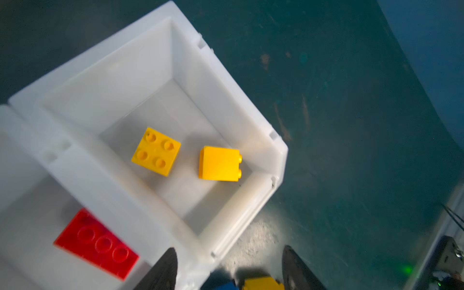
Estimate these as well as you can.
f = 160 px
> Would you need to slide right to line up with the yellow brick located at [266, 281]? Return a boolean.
true
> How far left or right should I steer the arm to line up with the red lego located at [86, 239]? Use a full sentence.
Measured left/right from the fingertips, the red lego located at [86, 239] sits 120 mm left.
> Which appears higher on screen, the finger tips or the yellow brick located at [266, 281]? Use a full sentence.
The finger tips are higher in the picture.
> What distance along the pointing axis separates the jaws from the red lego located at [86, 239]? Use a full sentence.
Looking down the gripper's axis, the fingertips are behind the red lego located at [86, 239] by 33 mm.
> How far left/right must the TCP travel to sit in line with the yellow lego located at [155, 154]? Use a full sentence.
Lining my fingers up with the yellow lego located at [155, 154] takes a sideways move of 63 mm left.
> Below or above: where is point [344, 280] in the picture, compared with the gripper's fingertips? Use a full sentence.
In the picture, point [344, 280] is below the gripper's fingertips.
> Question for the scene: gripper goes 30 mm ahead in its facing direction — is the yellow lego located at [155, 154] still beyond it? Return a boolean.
true
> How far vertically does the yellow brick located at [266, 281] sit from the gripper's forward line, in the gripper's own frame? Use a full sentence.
In gripper coordinates, the vertical delta from the gripper's pointing axis to the yellow brick located at [266, 281] is 133 mm down.
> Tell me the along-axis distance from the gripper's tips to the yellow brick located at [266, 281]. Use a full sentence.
Projected onto the approach axis, the distance from the fingertips to the yellow brick located at [266, 281] comes to 51 mm.
